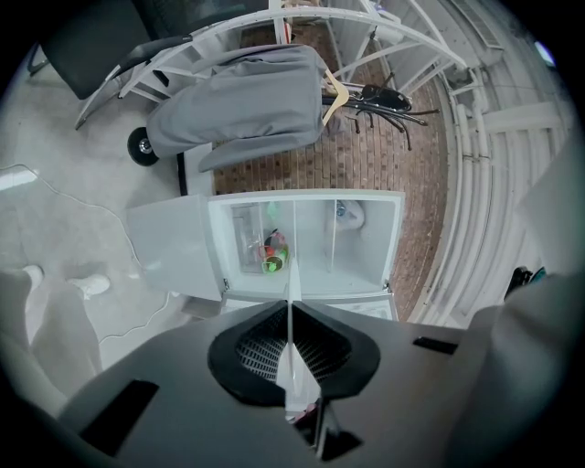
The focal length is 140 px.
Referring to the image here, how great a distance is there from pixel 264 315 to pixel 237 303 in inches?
22.80

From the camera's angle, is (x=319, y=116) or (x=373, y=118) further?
(x=373, y=118)

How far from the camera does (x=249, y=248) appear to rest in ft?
2.337

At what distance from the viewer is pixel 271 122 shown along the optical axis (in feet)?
1.574

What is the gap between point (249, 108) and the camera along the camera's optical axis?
43.2 cm

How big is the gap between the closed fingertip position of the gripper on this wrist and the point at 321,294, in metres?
0.544

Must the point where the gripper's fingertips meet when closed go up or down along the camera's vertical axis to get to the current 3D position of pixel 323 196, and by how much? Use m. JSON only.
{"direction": "up", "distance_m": 0.190}

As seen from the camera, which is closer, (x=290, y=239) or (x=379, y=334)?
(x=379, y=334)

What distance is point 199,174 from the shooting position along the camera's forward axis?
962 mm

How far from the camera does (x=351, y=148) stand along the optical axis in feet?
2.972

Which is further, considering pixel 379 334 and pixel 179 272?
pixel 179 272

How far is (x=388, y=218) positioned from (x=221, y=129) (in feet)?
2.704

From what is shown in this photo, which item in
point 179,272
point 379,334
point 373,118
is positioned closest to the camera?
point 379,334

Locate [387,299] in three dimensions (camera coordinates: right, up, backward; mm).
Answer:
(440, -296, -514)

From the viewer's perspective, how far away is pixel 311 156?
0.944m

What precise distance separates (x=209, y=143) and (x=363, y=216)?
4.104ft

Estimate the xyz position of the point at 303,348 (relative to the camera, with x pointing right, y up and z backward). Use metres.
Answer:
(0.010, -0.088, -0.087)

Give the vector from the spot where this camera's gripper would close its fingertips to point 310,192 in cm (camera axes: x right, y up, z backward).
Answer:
(6.7, 20.5, -37.6)

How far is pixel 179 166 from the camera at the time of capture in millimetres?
937

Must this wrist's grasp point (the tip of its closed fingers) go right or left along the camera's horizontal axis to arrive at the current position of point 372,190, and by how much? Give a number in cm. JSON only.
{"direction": "right", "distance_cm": 31.0}

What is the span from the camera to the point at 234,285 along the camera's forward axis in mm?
663

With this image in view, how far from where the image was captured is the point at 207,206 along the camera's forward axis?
1.713 feet

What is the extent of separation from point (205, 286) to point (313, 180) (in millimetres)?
968

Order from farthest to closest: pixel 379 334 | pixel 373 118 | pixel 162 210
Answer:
pixel 373 118, pixel 162 210, pixel 379 334

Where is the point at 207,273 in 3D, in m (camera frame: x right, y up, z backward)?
(-0.366, -0.178, -0.554)

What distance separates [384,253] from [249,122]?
83.0 cm

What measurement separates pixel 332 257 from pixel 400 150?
1080 mm
